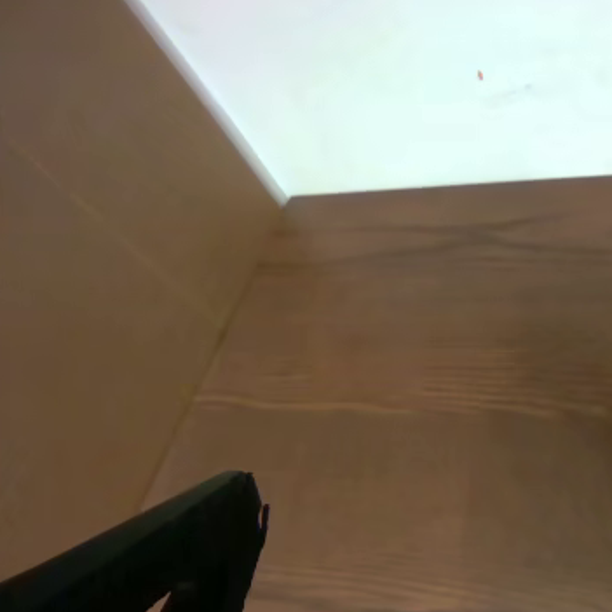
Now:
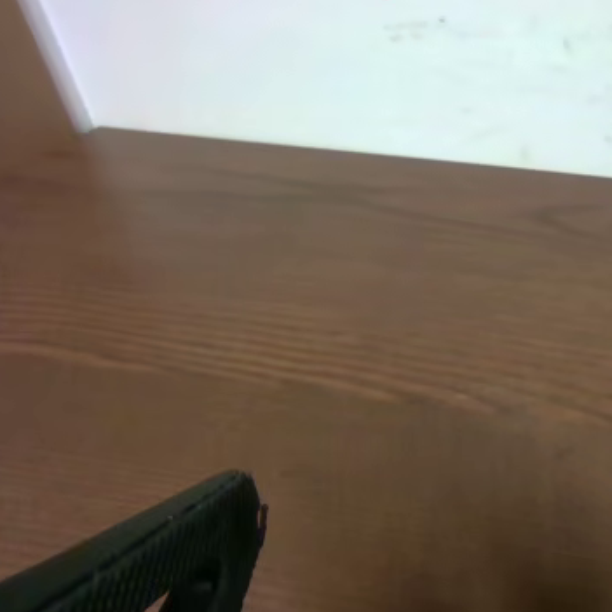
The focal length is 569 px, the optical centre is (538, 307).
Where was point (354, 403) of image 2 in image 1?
[535, 421]
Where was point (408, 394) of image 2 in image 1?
[566, 411]
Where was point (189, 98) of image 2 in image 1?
[346, 168]
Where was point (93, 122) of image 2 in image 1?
[286, 194]
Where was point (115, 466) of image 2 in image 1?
[419, 478]
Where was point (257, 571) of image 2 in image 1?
[512, 531]
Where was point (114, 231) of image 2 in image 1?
[343, 301]
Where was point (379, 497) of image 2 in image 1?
[564, 483]
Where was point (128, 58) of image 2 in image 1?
[298, 151]
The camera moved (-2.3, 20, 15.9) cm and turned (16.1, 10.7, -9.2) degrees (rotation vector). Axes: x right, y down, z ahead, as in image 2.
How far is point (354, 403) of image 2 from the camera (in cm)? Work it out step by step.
In image 1: (535, 421)
Lens distortion: small
Without the rotation = (535, 421) rotated by (-16.1, -10.7, 9.2) degrees = (386, 596)
Parallax in y = 596 - 403 = 193 px
Pixels from centre = 596 - 307 = 289 px
Depth = (focal length * move down - pixels from centre * move ahead) / parallax = (569 * 20 - 289 * 15.9) / 193 = (11380 - 4595.1) / 193 = 6784.9 / 193 = 35.2 cm
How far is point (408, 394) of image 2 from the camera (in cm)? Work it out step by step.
In image 1: (566, 411)
Lens distortion: small
Without the rotation = (566, 411) rotated by (-16.1, -10.7, 9.2) degrees = (423, 587)
Parallax in y = 587 - 394 = 193 px
Pixels from centre = 587 - 307 = 280 px
Depth = (focal length * move down - pixels from centre * move ahead) / parallax = (569 * 20 - 280 * 15.9) / 193 = (11380 - 4452) / 193 = 6928 / 193 = 35.9 cm
